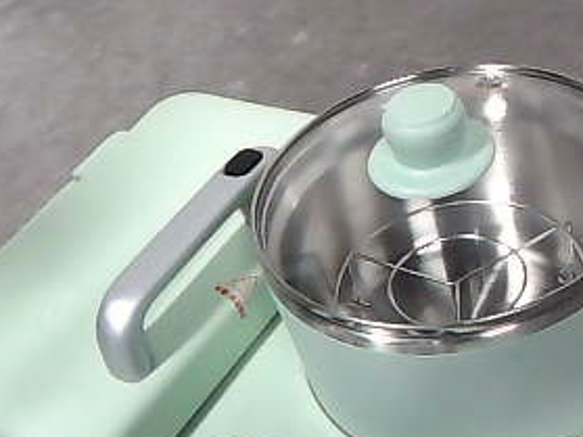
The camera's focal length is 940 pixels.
Give me the range from the camera to the spot at (13, 433).
Roughly 43.1 centimeters
Give me the range from the camera to the spot at (197, 145).
Roughly 55.1 centimeters
Give me the range from the camera to the spot at (281, 387).
Roughly 44.7 centimeters
Give me the range from the camera to the spot at (220, 237).
Roughly 47.0 centimeters
Give me the range from the camera to the spot at (21, 113).
Roughly 81.1 centimeters
Give me the range from the camera to the spot at (205, 289).
Roughly 45.4 centimeters
